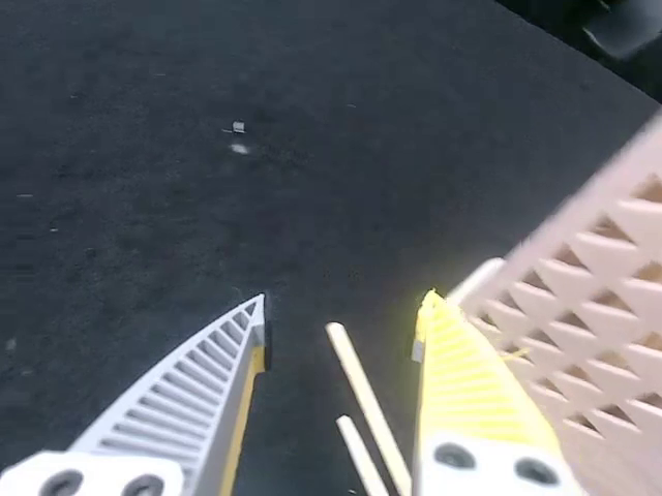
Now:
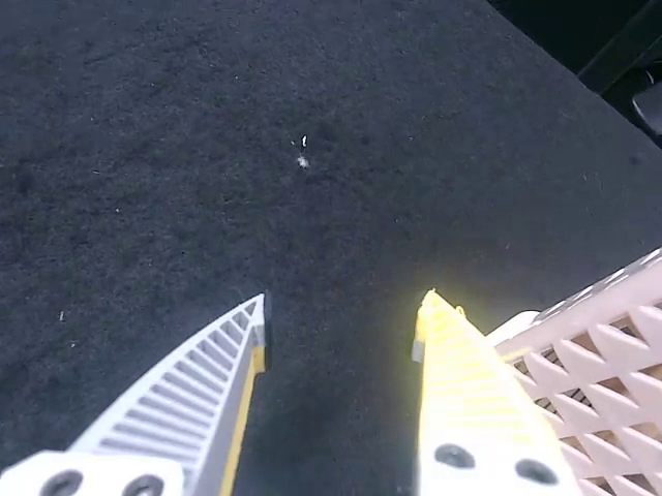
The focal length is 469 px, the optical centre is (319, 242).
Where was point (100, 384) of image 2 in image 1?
[64, 408]
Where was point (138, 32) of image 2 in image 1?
[52, 44]
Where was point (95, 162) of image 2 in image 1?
[26, 186]
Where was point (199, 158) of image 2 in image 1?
[133, 163]
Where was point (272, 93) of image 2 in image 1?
[202, 83]
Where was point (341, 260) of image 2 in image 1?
[296, 242]
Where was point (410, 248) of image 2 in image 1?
[364, 217]
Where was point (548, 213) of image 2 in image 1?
[502, 158]
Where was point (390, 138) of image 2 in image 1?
[331, 110]
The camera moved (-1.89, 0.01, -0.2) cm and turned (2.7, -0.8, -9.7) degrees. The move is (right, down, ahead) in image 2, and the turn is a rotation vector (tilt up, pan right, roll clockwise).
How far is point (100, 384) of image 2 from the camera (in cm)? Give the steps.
In image 1: (64, 408)
Lens distortion: small
With the camera's turn undone = (64, 408) rotated by (-2.7, 0.8, 9.7) degrees = (42, 386)
Parallax in x = 42 − 100 = -58 px
Pixels from centre = 42 − 319 = -277 px
Depth = (focal length × move right − pixels from centre × move ahead) ÷ parallax = (469 × (-1.89) − (-277) × (-0.2)) ÷ (-58) = (-886.41 − 55.4) ÷ (-58) = -941.81 ÷ (-58) = 16.2 cm
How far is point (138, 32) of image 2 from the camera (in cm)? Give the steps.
In image 1: (52, 44)
Lens distortion: small
With the camera's turn undone = (52, 44) rotated by (-2.7, 0.8, 9.7) degrees = (100, 31)
Parallax in x = 100 − 138 = -38 px
Pixels from centre = 100 − 319 = -219 px
Depth = (focal length × move right − pixels from centre × move ahead) ÷ parallax = (469 × (-1.89) − (-219) × (-0.2)) ÷ (-38) = (-886.41 − 43.8) ÷ (-38) = -930.21 ÷ (-38) = 24.5 cm
